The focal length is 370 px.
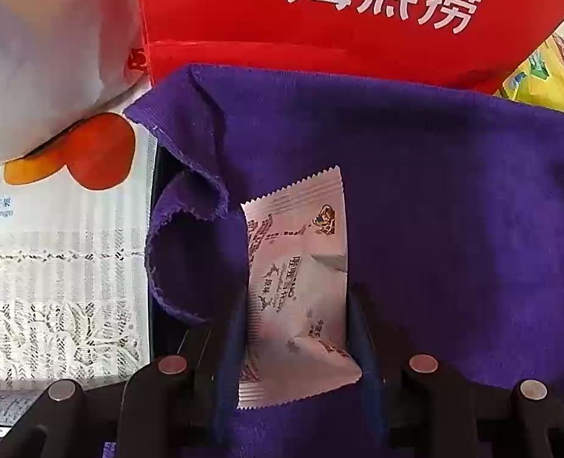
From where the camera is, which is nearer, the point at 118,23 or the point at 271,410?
the point at 271,410

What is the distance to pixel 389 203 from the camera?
193 mm

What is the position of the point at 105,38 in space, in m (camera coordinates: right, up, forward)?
(-0.094, 0.098, 0.161)

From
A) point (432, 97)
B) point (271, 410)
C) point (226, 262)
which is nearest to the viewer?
point (271, 410)

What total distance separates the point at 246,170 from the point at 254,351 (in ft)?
0.339

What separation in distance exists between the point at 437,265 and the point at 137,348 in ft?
0.503

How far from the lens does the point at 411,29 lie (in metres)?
0.158

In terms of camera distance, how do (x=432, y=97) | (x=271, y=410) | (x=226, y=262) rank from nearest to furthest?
(x=271, y=410), (x=226, y=262), (x=432, y=97)

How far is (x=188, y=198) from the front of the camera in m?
0.146

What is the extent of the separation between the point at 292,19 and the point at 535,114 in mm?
188

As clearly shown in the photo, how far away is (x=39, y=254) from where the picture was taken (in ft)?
0.508

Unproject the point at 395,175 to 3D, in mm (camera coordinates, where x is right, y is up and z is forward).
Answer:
(64, 30, 200)

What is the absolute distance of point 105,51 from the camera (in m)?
0.165

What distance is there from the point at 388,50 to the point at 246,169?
3.81 inches

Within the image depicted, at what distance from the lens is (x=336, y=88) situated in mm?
183

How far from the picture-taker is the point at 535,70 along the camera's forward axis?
21.6cm

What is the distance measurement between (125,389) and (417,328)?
0.141 metres

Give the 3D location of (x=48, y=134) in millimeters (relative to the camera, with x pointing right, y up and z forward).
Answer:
(-128, 49, 170)

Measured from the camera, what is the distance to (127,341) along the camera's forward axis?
151 millimetres

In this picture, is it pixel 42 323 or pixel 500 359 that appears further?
pixel 500 359

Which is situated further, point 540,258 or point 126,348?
point 540,258

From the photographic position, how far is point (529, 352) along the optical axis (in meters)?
0.171

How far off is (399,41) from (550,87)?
16.1 centimetres
